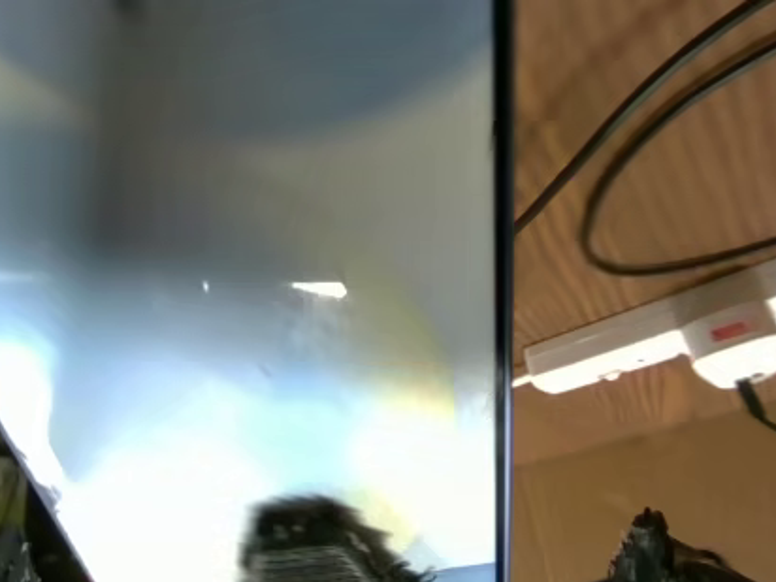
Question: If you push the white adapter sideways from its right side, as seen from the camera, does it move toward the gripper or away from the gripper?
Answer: Toward the gripper

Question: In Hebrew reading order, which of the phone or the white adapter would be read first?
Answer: The white adapter

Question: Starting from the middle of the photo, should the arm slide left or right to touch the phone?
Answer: Left

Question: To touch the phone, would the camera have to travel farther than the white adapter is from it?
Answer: No

